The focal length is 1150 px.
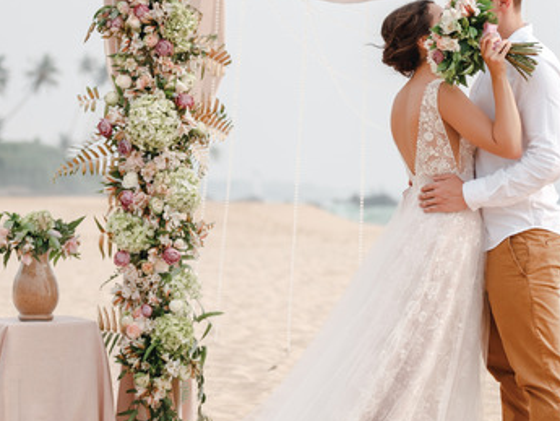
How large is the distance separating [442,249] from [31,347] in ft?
6.15

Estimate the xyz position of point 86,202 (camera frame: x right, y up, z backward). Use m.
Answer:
(-6.20, 0.27, -38.23)

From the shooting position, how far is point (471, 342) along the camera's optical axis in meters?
4.28

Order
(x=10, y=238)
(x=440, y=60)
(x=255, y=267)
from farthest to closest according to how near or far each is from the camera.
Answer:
(x=255, y=267)
(x=10, y=238)
(x=440, y=60)

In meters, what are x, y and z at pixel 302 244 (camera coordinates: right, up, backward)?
(0.46, -0.69, -23.27)

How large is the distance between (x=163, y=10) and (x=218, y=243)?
17.5 metres

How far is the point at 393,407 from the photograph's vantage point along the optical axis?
4.17m

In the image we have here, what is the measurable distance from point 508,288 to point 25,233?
2151mm

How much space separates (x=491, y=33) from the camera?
13.1ft

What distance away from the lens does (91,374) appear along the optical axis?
5.14m

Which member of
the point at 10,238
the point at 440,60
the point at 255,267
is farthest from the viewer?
the point at 255,267

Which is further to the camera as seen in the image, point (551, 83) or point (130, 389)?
point (130, 389)

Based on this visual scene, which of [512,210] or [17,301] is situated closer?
[512,210]

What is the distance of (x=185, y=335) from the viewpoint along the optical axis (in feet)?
17.1

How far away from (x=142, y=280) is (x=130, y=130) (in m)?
0.68

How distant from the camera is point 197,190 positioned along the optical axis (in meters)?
5.25

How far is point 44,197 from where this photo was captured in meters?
46.9

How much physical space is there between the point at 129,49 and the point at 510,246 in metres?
2.04

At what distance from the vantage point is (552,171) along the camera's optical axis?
13.3 feet

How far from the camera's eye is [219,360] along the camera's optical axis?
358 inches

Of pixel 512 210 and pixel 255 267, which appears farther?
pixel 255 267

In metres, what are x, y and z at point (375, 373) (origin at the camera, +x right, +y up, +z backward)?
(0.35, -0.59, -4.18)

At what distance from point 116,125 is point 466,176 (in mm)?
1729
